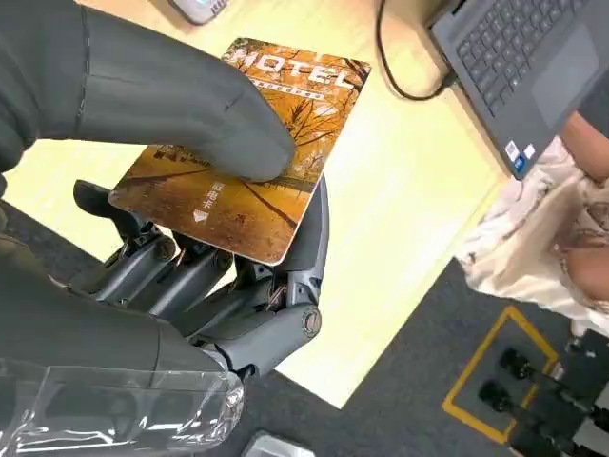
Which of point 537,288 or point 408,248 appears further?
point 537,288

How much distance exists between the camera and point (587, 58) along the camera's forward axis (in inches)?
22.26

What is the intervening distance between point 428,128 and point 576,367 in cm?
250.0

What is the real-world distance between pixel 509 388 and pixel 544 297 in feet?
4.86

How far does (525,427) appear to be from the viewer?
7.184 ft

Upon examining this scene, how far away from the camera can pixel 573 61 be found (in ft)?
1.82

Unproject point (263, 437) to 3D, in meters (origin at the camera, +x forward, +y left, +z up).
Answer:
(1.427, 0.146, -0.733)

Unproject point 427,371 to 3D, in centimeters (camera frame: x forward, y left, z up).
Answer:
(180.1, -53.2, -62.2)

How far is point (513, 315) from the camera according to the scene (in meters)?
1.97

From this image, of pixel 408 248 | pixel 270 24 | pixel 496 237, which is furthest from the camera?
pixel 496 237

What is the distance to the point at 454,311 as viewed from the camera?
1.78 m

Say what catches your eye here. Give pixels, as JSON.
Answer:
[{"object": "sensor", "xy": [202, 9]}, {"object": "card", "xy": [282, 182]}]

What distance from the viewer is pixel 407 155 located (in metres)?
0.49

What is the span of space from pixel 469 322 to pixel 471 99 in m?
1.57

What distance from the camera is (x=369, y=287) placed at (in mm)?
510

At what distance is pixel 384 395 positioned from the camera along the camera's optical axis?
67.39 inches

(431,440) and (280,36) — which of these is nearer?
(280,36)

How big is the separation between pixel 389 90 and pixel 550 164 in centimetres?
60.6
